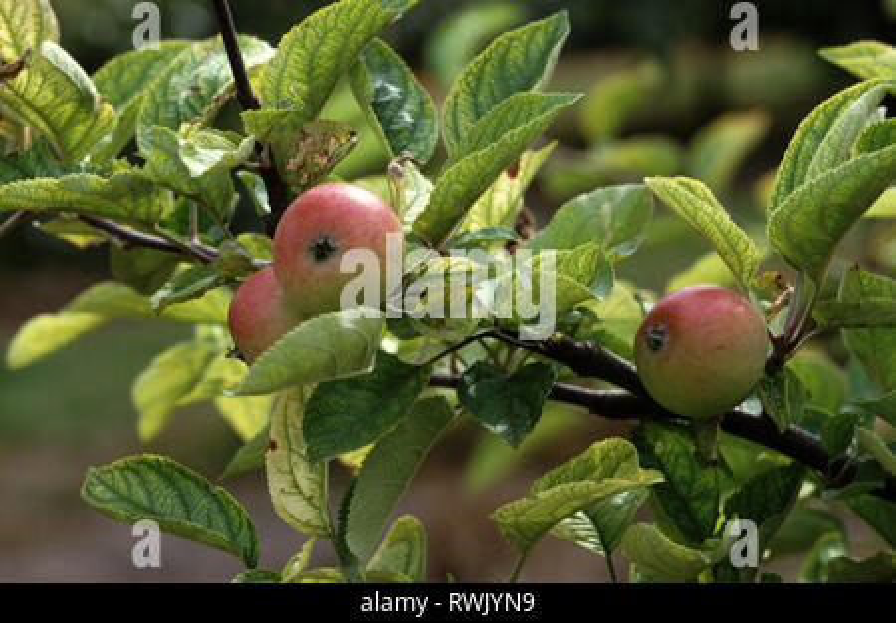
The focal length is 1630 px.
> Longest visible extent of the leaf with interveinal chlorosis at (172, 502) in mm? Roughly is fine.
About 87 millimeters.
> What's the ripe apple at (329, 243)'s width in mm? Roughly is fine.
About 57 millimeters.
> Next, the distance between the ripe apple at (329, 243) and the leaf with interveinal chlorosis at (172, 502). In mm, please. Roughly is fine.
About 178 millimeters.
